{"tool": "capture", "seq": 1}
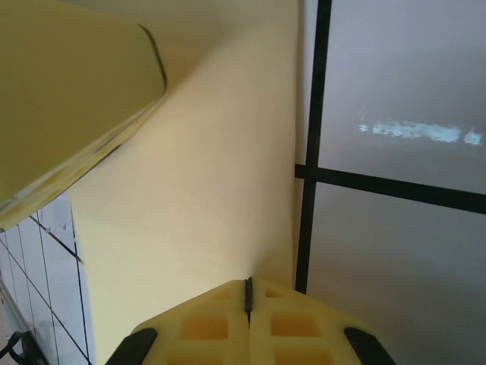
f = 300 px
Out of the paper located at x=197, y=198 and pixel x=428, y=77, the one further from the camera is the paper located at x=197, y=198.
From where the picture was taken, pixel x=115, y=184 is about 0.156 meters away.
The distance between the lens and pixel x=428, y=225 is 0.067 meters.
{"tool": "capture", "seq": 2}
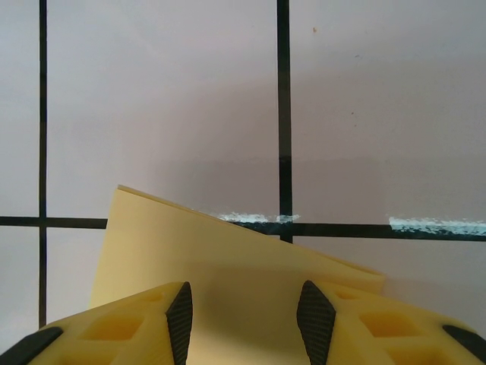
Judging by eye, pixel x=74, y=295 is 0.117 meters from the camera.
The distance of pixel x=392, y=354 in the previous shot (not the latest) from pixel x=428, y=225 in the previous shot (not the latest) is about 0.037 meters.
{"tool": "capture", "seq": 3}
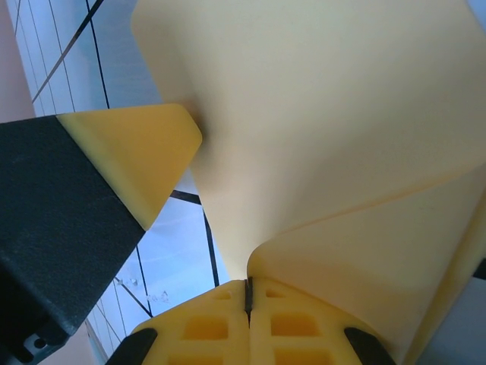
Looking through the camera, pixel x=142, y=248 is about 0.196 meters away.
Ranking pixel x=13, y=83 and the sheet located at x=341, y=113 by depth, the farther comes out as pixel x=13, y=83.
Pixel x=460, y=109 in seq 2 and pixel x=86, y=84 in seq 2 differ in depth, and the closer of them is pixel x=460, y=109 in seq 2.
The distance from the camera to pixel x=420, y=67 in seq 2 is 0.084 meters.
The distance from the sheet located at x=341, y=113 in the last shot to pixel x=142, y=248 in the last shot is 0.168 meters.
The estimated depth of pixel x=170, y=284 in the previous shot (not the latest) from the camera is 0.086 meters.
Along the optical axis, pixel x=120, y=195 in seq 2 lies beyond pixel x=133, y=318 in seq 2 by 0.041 meters.
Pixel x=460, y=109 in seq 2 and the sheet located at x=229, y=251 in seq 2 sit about 0.079 meters from each other.
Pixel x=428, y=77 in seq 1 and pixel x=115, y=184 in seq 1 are 0.143 meters apart.
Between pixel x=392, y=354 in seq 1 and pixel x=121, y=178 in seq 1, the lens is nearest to pixel x=392, y=354 in seq 1.
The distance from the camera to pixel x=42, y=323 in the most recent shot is 0.075 meters.
